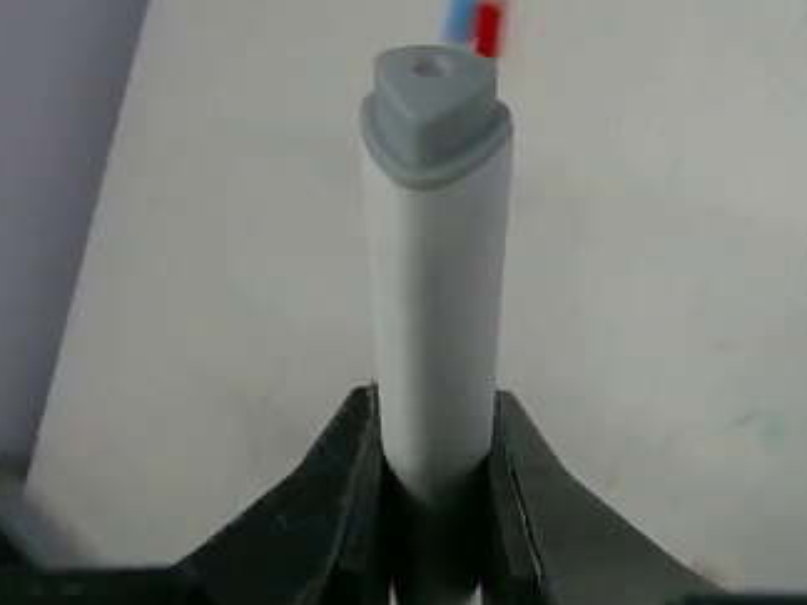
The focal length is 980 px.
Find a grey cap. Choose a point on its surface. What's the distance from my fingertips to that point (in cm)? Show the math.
Where the fingertips would meet: at (436, 370), depth ≈ 14.9 cm
Grey cap: at (434, 123), depth ≈ 9.0 cm
Ahead = object depth - fingertip depth = 9.0 - 14.9 = -5.9 cm
Right of the fingertips ≈ 0.0 cm
Down from the fingertips ≈ -3.0 cm
Distance = sqrt(ahead^2 + right^2 + down^2) = sqrt((-5.9)^2 + 0.0^2 + (-3.0)^2) = 6.6 cm
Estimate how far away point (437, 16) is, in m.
0.487
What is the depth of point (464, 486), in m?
0.117
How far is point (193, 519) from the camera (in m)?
0.560
